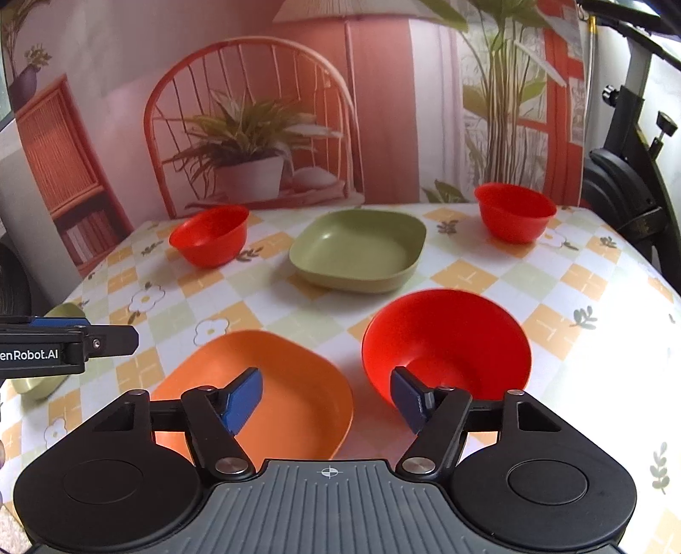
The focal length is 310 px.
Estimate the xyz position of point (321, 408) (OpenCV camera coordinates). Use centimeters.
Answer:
(-0.3, 8.2, 22.5)

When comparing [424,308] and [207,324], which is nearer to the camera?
[424,308]

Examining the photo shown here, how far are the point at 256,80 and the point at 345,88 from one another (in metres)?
0.158

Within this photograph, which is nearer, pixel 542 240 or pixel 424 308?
pixel 424 308

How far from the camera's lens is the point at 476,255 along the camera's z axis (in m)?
0.354

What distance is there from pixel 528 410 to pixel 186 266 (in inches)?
17.58

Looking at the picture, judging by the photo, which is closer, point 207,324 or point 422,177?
point 207,324

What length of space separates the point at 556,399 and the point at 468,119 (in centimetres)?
52.1

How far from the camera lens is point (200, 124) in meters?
0.506

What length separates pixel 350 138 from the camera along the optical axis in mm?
543

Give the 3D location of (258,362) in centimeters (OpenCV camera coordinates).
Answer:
(-5.6, 5.4, 25.9)

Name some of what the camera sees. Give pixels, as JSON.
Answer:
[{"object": "orange plate", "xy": [269, 383]}]

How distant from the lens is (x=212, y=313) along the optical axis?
0.340 metres

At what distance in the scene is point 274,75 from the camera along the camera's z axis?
0.450 meters

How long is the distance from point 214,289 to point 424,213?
1.045 ft

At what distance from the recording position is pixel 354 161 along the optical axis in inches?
22.70

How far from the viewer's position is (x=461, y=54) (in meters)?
0.409

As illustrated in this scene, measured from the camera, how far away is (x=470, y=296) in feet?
0.755
